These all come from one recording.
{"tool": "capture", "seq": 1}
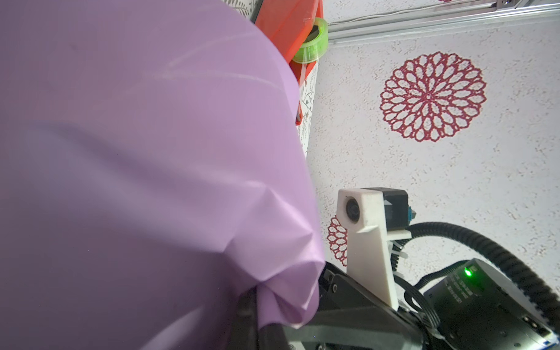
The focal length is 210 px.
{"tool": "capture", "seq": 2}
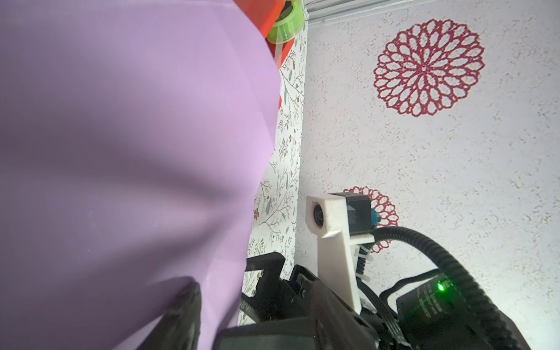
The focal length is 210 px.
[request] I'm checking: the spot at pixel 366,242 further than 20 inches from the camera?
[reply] No.
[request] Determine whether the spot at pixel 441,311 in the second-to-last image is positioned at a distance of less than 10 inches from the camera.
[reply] Yes.
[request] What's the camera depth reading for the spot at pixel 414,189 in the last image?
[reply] 21.9 inches.
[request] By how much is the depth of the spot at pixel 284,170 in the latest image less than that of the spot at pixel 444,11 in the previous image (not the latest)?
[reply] 3.3 inches.
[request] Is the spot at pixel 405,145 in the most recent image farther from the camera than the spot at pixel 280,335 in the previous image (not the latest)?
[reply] Yes.
